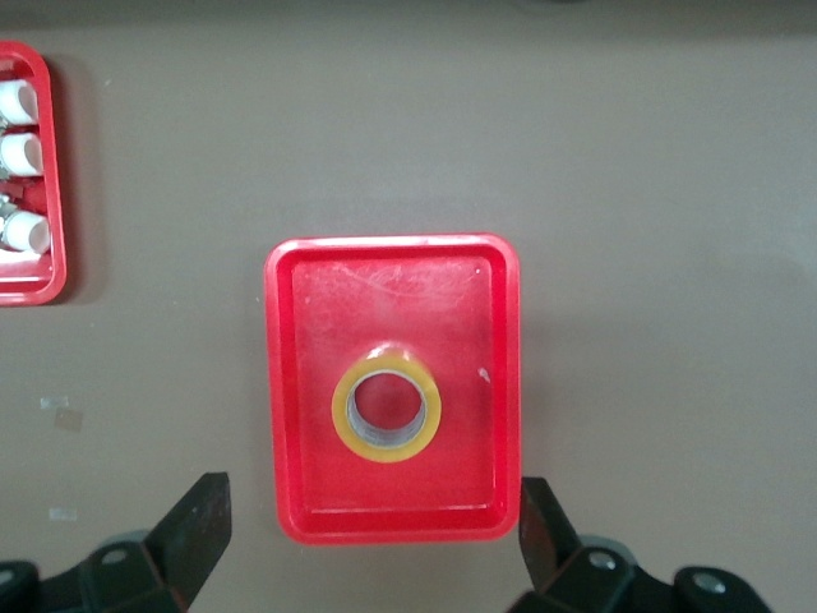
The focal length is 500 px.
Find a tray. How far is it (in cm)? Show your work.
Location: (305, 497)
Edges: (390, 237), (399, 543)
Span in the image = √((399 − 390)² + (543 − 237)²) = 306 px
Actual span ≈ 32.9 cm
Distance from the camera = focal length × actual span / span in the image = 500 × 32.9 / 306 = 53.8 cm
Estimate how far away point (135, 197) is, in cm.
53.6
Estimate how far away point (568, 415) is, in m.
0.555
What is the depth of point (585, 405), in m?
0.554
